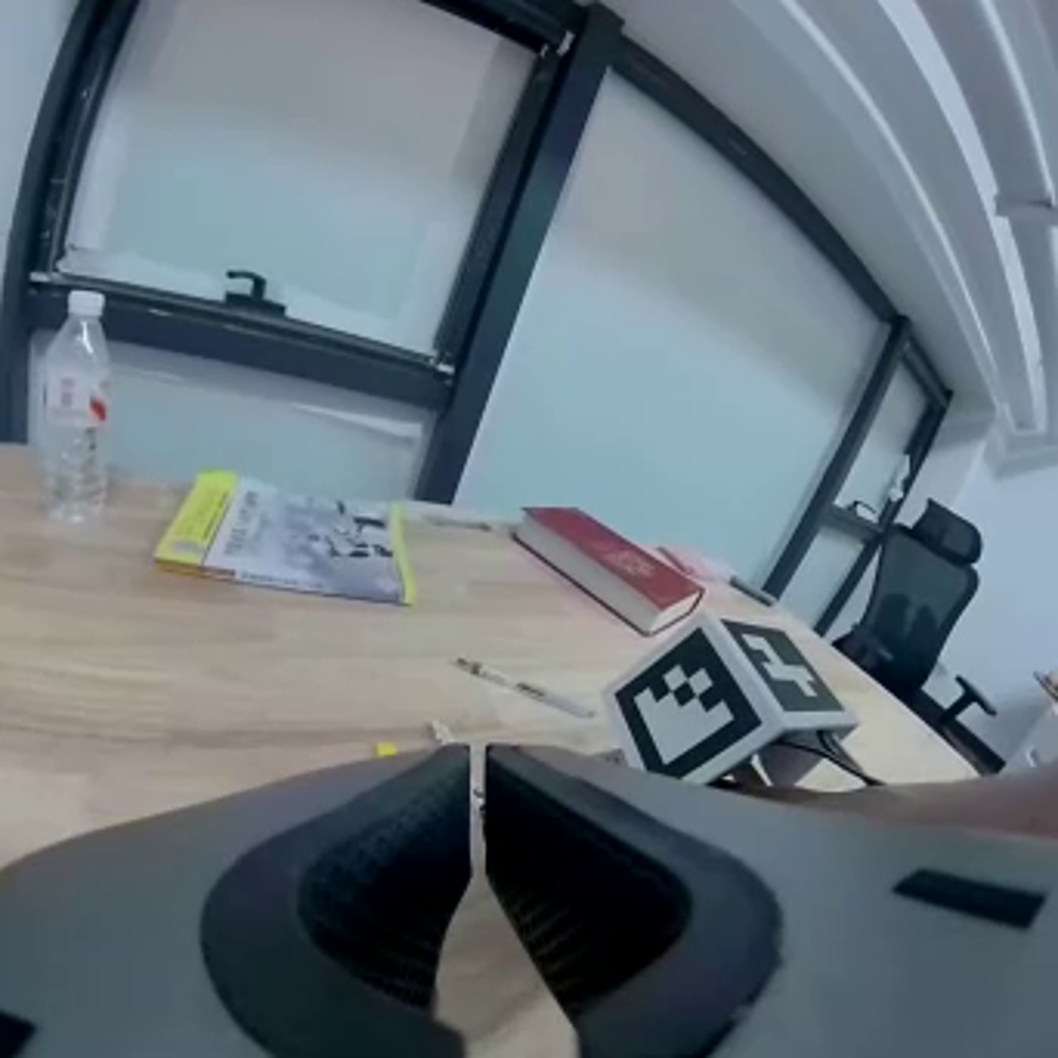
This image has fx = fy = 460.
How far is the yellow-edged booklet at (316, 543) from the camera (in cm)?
51.9
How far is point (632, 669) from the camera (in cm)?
20.3
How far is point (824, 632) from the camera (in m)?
2.387
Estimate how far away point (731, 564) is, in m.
1.788
